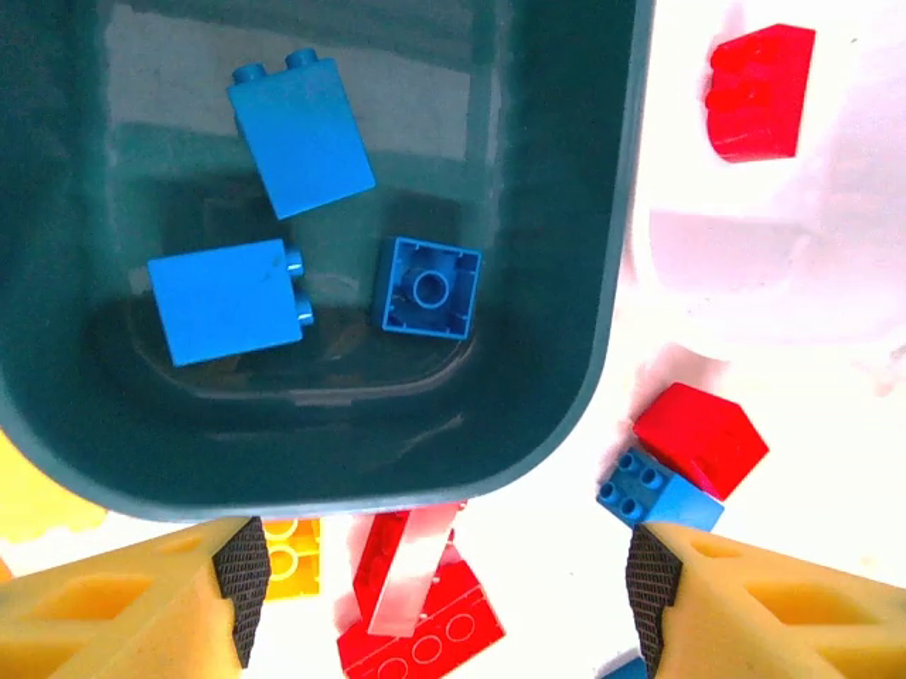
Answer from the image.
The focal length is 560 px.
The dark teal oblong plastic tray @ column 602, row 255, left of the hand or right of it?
Right.
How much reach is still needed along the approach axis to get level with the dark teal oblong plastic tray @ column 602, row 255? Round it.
4 inches.
